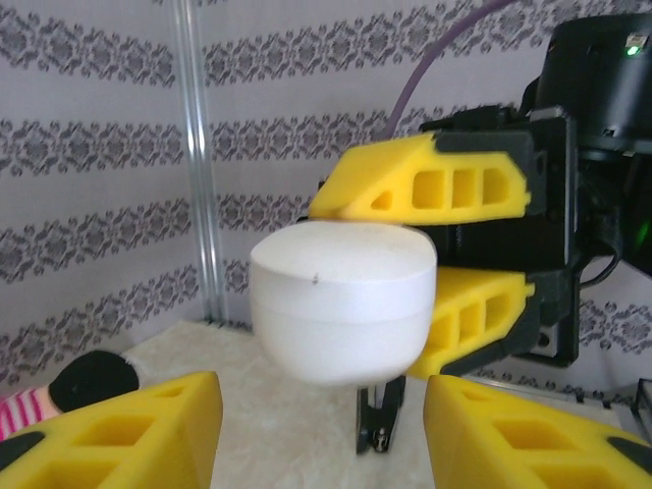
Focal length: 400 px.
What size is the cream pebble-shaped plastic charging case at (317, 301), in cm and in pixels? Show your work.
Actual size ≈ 3.8 cm
Opposite edges: (250, 299), (432, 307)
Size in pixels = √((432 − 250)² + (307 − 299)²) = 182 px
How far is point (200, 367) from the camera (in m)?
0.618
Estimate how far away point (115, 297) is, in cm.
65.5
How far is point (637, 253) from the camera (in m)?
0.205
